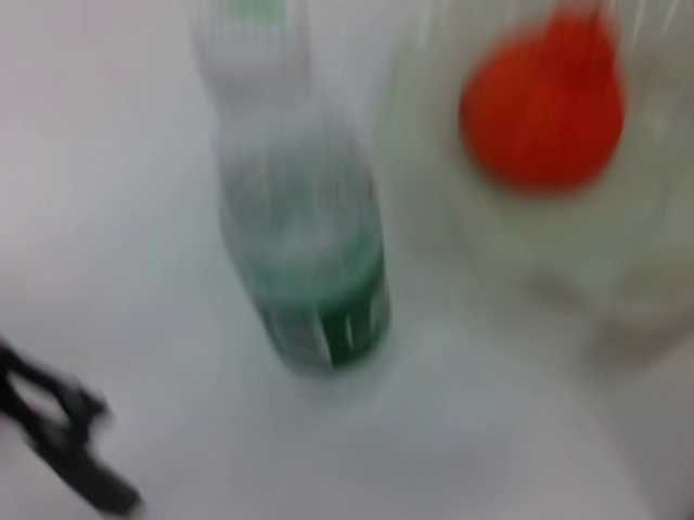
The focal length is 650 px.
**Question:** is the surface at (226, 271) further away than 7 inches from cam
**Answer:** Yes.

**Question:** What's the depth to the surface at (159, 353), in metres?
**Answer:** 0.337 metres.

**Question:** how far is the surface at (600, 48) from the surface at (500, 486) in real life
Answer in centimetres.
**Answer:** 20.1 centimetres.

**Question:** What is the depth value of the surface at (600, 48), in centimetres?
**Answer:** 30.3 centimetres.

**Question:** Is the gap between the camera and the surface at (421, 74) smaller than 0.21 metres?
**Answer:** No.

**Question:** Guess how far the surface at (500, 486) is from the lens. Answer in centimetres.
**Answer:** 28.2 centimetres.

